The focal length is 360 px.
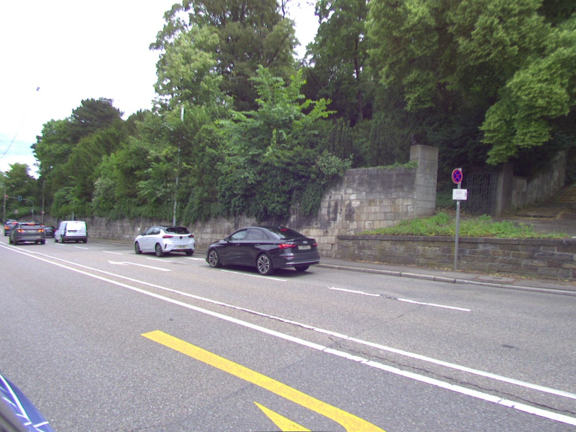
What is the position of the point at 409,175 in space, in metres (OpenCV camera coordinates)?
(4.53, -1.46, 13.32)

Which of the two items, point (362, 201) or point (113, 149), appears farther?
point (113, 149)

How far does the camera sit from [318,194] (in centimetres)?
1451

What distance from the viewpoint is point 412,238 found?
11.7m

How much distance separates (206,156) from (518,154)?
14.9 metres

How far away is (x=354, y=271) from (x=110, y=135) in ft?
122

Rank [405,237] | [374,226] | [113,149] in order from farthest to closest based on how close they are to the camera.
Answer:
[113,149] > [374,226] > [405,237]

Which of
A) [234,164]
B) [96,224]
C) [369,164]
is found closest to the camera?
[369,164]

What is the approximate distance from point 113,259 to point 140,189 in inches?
530

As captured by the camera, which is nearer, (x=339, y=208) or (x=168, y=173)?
(x=339, y=208)

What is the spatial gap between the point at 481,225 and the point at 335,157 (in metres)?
5.89

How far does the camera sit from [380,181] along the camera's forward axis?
1338 centimetres

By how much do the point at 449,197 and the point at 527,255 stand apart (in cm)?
1015

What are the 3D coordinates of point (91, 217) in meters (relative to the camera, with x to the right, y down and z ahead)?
(-20.42, 0.14, 37.88)

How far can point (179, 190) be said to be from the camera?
77.1 feet

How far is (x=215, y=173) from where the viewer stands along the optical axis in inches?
779

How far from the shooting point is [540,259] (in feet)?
30.1

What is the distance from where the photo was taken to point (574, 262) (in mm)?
8633

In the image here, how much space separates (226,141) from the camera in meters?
20.4

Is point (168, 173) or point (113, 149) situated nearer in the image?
point (168, 173)

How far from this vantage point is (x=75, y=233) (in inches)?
1144

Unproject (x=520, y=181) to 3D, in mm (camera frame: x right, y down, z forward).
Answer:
(10434, -1508, 15906)

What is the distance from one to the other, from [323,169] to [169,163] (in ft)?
48.6
